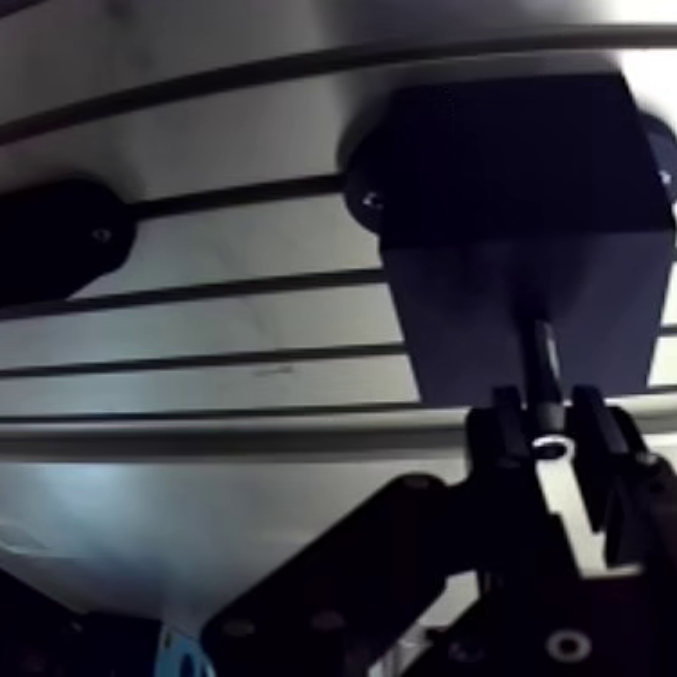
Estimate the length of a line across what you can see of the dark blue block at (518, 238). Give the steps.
True size ≈ 7.3 cm
Edges: (380, 251), (676, 225)
Size in pixels = √((676 − 380)² + (251 − 225)²) = 297 px
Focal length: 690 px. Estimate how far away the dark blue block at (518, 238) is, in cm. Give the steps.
Distance from the camera = focal length × true size ÷ size in pixels = 690 × 7.3 ÷ 297 = 17.0 cm
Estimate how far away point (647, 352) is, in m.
0.197
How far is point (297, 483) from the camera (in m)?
0.410
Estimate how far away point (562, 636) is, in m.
0.082
